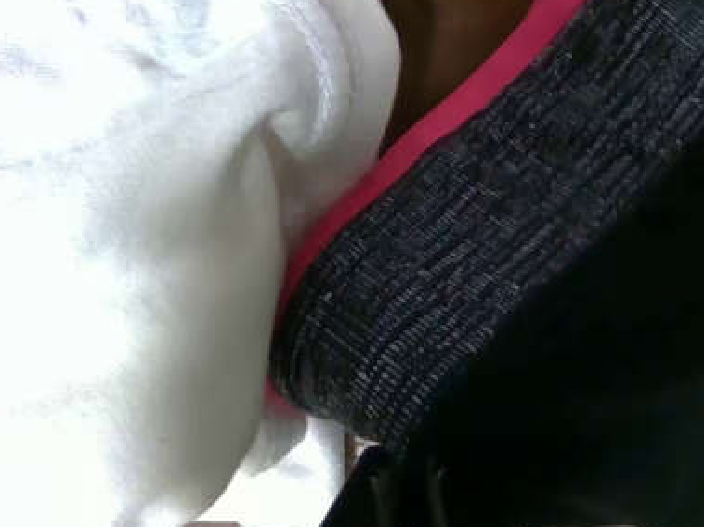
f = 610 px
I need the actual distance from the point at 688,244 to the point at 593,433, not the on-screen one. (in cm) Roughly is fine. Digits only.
5
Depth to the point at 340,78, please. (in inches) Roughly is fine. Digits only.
4
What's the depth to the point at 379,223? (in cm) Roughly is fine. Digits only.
13
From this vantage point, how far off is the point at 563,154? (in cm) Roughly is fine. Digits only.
13
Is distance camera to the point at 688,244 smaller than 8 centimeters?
No.
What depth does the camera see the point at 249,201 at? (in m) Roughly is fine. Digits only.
0.11
